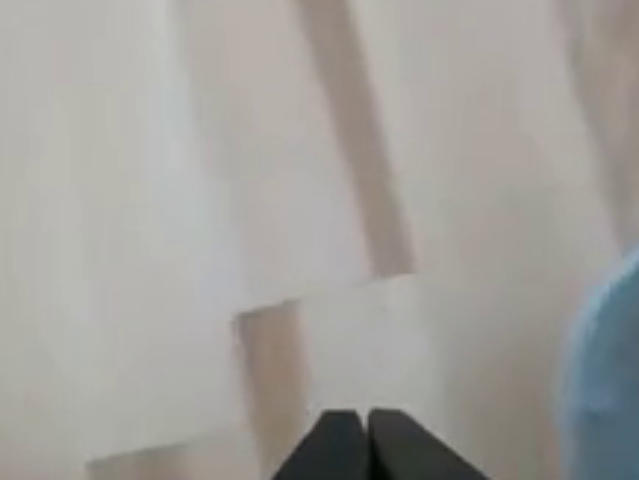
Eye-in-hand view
<question>I'd like the distance from the camera to the surface at column 25, row 310. Roughly is fine. Say it as you would aloud.</question>
<answer>twenty-four centimetres</answer>
<question>Can you estimate how far the surface at column 381, row 157 is from the surface at column 245, row 128? Roughly is fine. Say it as you would aloud.</question>
<answer>three centimetres</answer>
<question>Range to the surface at column 537, row 22? Roughly is fine. Say it as you would aloud.</question>
<answer>twenty-two centimetres</answer>
<question>Let me know the depth of the surface at column 513, row 266. Roughly is fine. Say it as you would aloud.</question>
<answer>twenty-one centimetres</answer>
<question>I want to know how far the surface at column 210, row 231 is from the camera. Roughly is fine. Say it as you would aloud.</question>
<answer>twenty-three centimetres</answer>
<question>Is the surface at column 245, row 128 less than 10 centimetres away from where the picture was taken? (yes/no)</question>
<answer>no</answer>
<question>Camera-to-surface at column 381, row 157 range? Roughly is fine. Say it as you would aloud.</question>
<answer>twenty-two centimetres</answer>
<question>Is the surface at column 22, row 363 less than 50 centimetres away from where the picture was taken? (yes/no)</question>
<answer>yes</answer>
